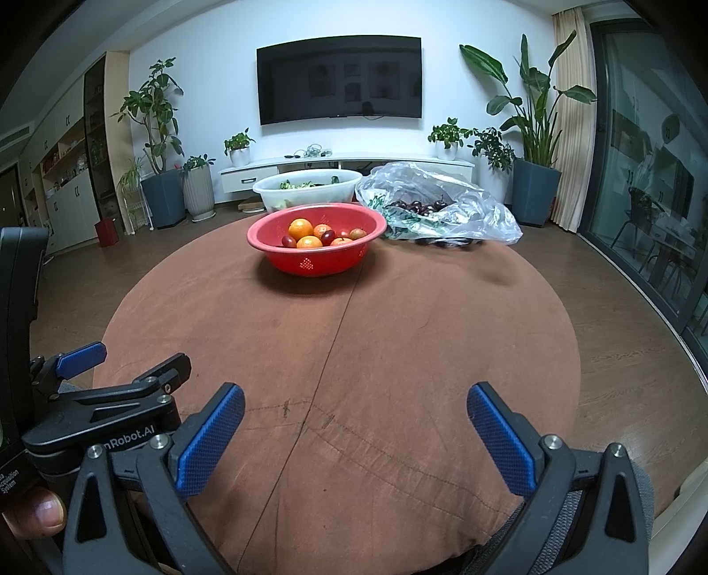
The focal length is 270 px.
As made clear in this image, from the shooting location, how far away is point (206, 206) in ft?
6.787

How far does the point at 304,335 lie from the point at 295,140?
2.304 metres

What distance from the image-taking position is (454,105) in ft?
5.574

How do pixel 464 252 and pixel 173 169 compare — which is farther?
pixel 173 169

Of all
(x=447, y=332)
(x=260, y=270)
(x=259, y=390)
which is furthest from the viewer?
(x=260, y=270)

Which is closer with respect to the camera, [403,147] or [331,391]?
[331,391]

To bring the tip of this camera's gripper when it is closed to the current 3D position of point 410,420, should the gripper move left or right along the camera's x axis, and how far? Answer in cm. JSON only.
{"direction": "right", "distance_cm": 4.1}

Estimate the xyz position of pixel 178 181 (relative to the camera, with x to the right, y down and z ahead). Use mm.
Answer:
(-1602, -1140, 1880)

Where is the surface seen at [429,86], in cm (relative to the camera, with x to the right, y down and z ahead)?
(62.1, -182.2, 162.5)

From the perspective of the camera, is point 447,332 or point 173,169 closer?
point 447,332

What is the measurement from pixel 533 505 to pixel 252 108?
2.603 meters

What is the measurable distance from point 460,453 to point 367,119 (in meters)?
2.389

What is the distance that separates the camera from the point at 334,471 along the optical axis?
0.158 meters

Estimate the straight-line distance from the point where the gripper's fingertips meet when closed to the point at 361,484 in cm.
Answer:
8.1

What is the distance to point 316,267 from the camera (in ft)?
1.062

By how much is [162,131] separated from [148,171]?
0.430 metres

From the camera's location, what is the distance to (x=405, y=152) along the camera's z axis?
2009 millimetres

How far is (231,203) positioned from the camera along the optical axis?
2.309 meters

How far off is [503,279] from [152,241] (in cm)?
257.8

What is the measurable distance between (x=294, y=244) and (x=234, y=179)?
202.7cm

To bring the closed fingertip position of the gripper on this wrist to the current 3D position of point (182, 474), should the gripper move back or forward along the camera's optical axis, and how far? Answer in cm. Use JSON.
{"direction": "back", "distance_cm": 7.4}

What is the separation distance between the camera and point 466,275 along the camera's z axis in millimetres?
357

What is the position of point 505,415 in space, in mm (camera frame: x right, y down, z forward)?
(52, 38, 79)

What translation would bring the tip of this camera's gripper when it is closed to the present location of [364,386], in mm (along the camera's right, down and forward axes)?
(7, 29, 88)

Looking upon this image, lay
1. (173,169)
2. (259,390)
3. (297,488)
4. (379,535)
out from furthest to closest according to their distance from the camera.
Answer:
(173,169)
(259,390)
(297,488)
(379,535)

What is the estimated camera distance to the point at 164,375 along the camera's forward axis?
12.3 cm

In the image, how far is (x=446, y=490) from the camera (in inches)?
5.55
